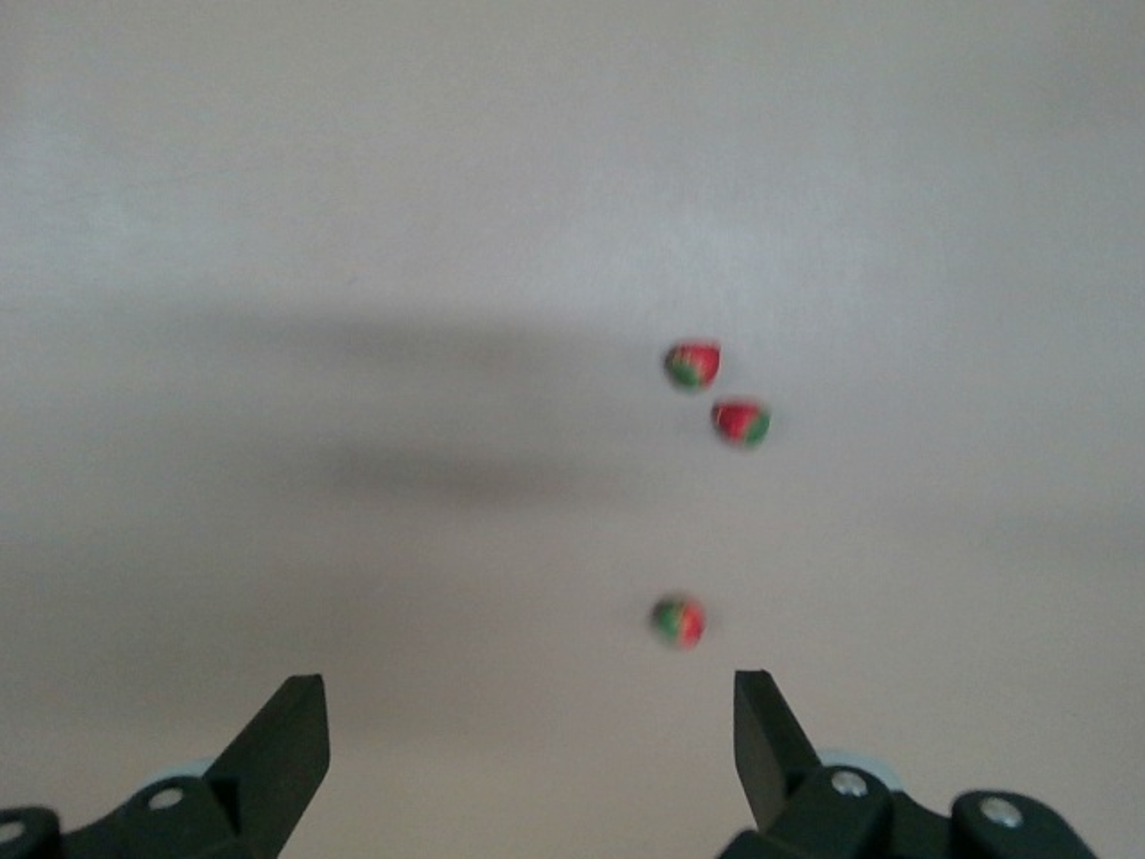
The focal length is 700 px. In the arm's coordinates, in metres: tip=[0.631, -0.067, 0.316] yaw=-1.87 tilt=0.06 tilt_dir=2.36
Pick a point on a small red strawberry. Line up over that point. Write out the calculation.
Small red strawberry: pixel (693, 358)
Going straight down, the gripper lands at: (570, 440)
Offset right in the picture ~ 0.083 m
Offset up in the picture ~ 0.055 m
Picture right, in the arm's axes = (cos(yaw), sin(yaw)) = (cos(-1.87), sin(-1.87)) = (-0.295, -0.956)
Picture up, in the arm's axes = (-sin(yaw), cos(yaw)) = (0.956, -0.295)
Move = offset right * picture right + offset up * picture up = 0.083 * (-0.295, -0.956) + 0.055 * (0.956, -0.295) = (0.028, -0.096) m
Goal = tip + move = (0.631, -0.067) + (0.028, -0.096) = (0.659, -0.163) m
Distance to move = sqrt(0.028**2 + (-0.096)**2) = 0.100 m
Lined up to begin with (within 0.02 m)? 0.100 >= 0.02, so no
